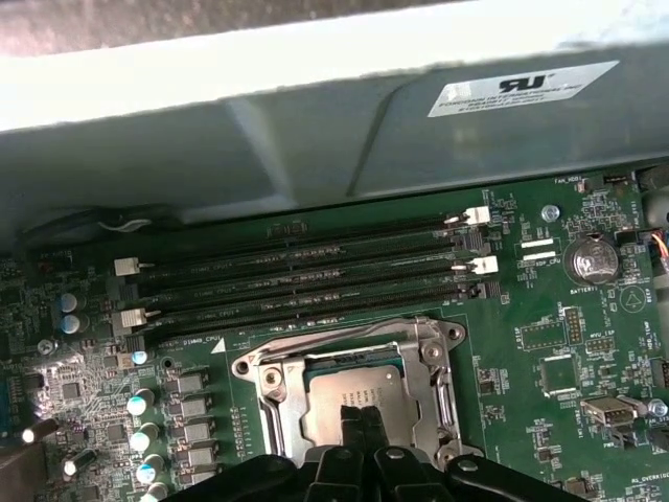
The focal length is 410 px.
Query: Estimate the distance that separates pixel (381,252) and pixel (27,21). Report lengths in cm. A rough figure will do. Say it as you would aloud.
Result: sixteen centimetres
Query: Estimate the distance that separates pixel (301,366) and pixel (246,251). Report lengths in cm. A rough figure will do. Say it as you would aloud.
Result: five centimetres
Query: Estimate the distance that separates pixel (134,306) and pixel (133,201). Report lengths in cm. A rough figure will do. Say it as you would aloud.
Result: five centimetres
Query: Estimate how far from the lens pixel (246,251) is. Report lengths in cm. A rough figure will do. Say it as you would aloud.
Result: eighteen centimetres
